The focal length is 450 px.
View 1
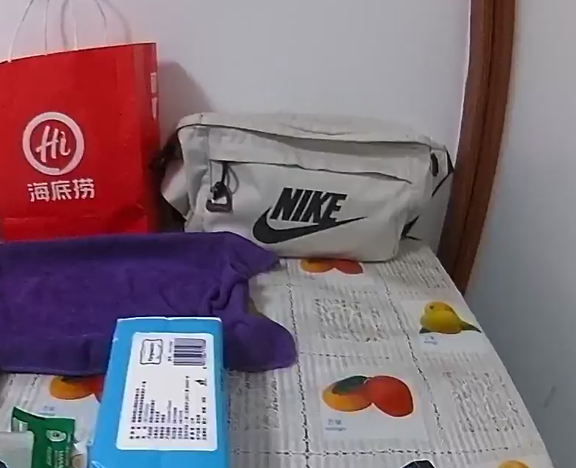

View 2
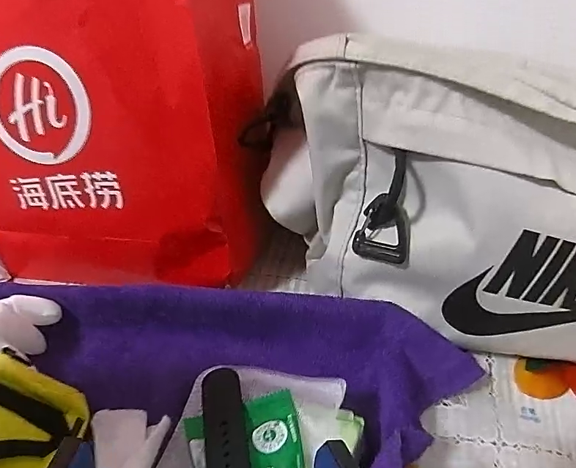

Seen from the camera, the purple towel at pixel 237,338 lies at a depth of 270 millimetres.
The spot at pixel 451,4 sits 301 millimetres from the camera.
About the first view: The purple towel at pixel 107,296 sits 472 millimetres from the camera.
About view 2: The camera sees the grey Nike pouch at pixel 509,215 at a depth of 226 millimetres.
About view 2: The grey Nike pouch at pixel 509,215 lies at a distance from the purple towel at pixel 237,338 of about 177 millimetres.
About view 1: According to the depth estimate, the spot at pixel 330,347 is 440 millimetres from the camera.
